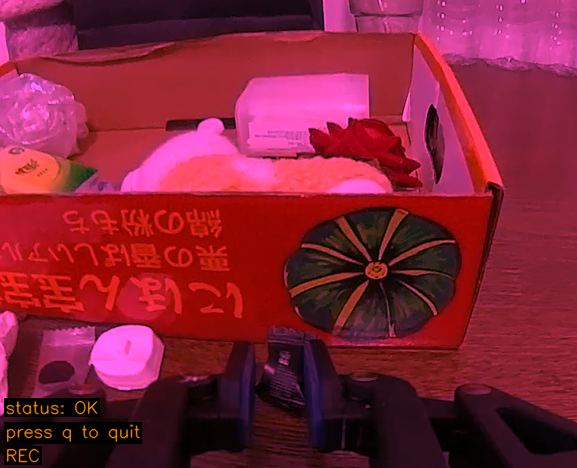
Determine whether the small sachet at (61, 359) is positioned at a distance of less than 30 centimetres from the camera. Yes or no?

yes

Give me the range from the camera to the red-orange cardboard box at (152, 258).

approximately 17.8 centimetres

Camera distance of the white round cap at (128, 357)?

approximately 18.3 centimetres

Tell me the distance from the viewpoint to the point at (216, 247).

approximately 17.2 centimetres

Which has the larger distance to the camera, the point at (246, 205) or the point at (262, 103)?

the point at (262, 103)

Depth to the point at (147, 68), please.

approximately 36.9 centimetres

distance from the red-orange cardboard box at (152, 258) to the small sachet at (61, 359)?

approximately 5.9 centimetres

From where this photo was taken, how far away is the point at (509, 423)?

approximately 7.9 centimetres

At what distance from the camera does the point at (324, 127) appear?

approximately 31.1 centimetres

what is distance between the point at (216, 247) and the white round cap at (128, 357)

approximately 5.6 centimetres

